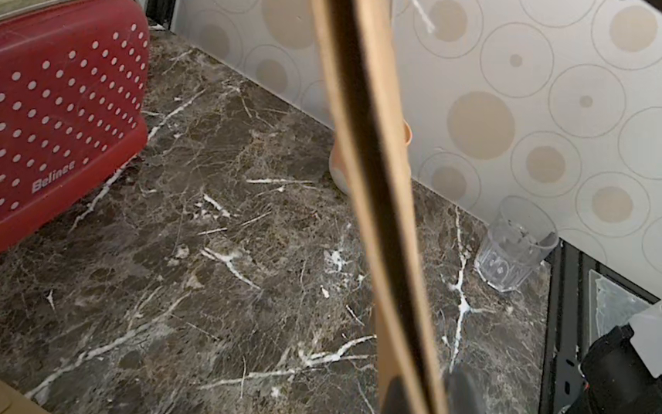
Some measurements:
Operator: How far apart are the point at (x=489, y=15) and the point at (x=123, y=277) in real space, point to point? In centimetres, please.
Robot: Approximately 51.5 centimetres.
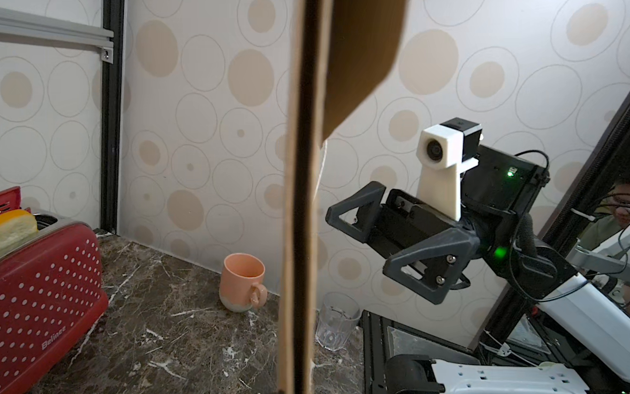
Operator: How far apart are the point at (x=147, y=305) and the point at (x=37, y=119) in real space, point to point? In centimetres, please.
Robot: Approximately 40.0 centimetres.
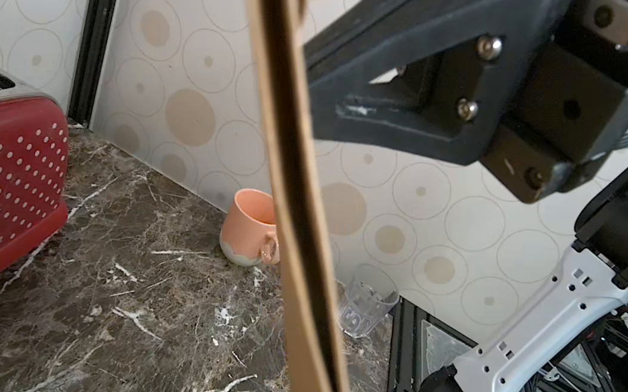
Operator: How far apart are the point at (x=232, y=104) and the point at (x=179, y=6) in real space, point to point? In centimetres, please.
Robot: Approximately 17.9 centimetres.
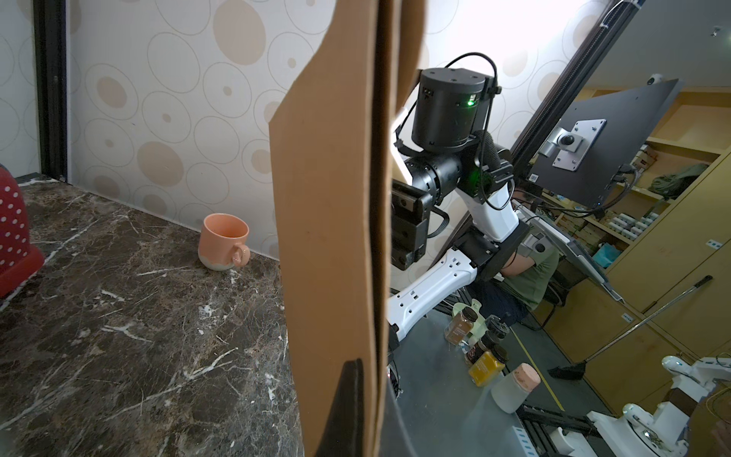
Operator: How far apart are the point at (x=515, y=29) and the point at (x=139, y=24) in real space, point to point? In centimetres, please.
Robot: Approximately 78.9 centimetres.
